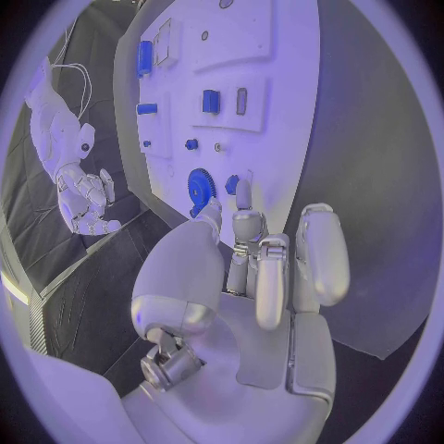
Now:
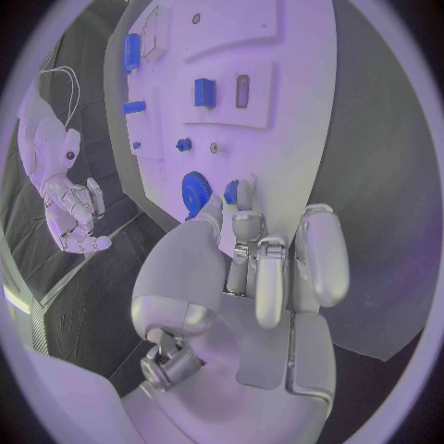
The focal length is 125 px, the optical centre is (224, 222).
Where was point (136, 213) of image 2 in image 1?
[139, 211]
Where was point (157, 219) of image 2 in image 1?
[162, 214]
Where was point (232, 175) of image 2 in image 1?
[232, 170]
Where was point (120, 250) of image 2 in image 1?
[122, 247]
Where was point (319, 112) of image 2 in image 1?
[304, 117]
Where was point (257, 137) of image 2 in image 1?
[253, 139]
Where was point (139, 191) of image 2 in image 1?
[145, 187]
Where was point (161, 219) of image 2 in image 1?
[165, 214]
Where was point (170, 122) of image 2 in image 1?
[179, 124]
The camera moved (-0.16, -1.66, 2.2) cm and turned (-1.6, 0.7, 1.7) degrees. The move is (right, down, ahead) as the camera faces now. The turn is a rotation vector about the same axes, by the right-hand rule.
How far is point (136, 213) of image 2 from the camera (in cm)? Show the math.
In image 1: (139, 211)
Lens distortion: too large to triangulate
Estimated depth ≈ 120.3 cm
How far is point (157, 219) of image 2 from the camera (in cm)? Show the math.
In image 1: (162, 214)
Lens distortion: too large to triangulate
Estimated depth ≈ 34.2 cm
